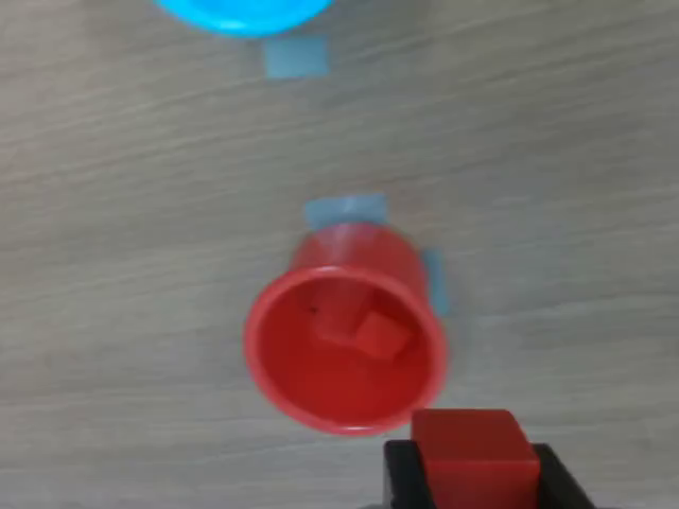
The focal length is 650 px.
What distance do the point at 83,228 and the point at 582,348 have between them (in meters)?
0.290

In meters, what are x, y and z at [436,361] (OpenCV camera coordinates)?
(0.044, 0.047, 0.290)

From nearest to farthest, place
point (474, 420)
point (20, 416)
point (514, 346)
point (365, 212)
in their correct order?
point (474, 420) < point (365, 212) < point (514, 346) < point (20, 416)

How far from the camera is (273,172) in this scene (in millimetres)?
342

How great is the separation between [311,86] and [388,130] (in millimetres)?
44

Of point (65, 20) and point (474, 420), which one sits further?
point (65, 20)

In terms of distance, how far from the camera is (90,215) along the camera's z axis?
1.211ft

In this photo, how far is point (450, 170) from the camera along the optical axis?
0.329 m

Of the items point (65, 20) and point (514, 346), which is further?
point (514, 346)

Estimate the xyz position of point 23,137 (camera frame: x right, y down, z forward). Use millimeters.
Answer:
(-170, -64, 354)

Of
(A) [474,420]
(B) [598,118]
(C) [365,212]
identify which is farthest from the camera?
(C) [365,212]

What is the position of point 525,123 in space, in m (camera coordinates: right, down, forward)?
(0.090, -0.064, 0.314)

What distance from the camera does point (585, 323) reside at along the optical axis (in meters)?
0.356

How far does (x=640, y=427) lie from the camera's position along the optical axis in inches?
14.98

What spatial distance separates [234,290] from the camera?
377 mm

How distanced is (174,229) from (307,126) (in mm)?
99

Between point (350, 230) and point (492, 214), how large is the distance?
7.4 centimetres

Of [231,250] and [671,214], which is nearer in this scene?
[671,214]

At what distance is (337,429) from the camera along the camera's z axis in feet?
1.057

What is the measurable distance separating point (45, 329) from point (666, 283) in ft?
1.187

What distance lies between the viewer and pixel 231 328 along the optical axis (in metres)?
0.389

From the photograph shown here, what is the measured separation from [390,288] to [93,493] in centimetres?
31.5

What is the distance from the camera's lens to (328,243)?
316mm
